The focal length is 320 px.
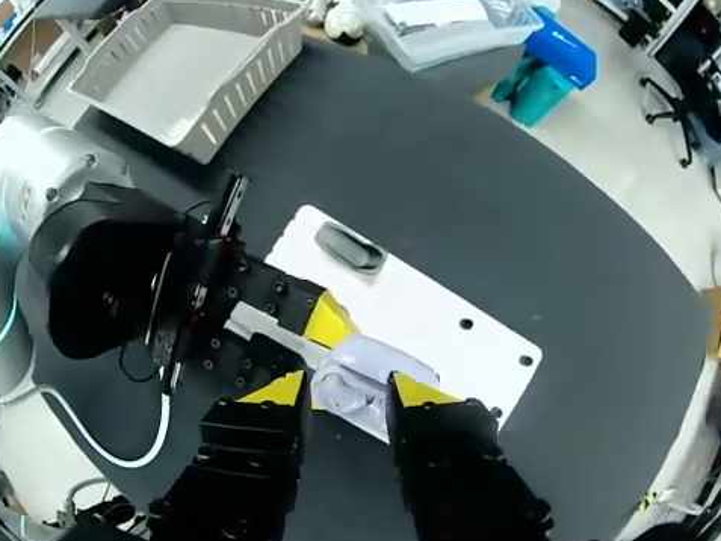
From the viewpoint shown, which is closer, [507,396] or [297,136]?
[507,396]

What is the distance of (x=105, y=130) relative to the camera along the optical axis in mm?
353

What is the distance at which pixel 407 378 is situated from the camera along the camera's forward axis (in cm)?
10.6

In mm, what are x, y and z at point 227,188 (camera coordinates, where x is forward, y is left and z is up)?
(141, 64, 39)

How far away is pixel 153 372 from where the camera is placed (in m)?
0.299

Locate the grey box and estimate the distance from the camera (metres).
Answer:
[185, 62], 0.368 metres

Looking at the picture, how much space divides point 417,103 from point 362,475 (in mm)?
427

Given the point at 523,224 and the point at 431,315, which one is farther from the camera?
the point at 523,224

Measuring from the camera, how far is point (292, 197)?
1.078 feet

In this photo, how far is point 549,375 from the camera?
0.973 feet

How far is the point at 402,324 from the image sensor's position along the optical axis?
0.983 feet

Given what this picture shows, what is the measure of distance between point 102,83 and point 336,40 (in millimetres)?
545

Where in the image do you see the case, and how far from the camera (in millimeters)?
(358,381), 130 millimeters

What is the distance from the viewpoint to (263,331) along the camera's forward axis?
29.7 centimetres

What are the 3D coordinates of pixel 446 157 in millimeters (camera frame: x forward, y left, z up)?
(335, -98, 126)

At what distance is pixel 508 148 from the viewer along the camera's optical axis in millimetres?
337

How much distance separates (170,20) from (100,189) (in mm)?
536

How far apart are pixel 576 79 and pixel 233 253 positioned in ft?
4.289

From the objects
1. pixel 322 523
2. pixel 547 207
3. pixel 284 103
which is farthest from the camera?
pixel 284 103
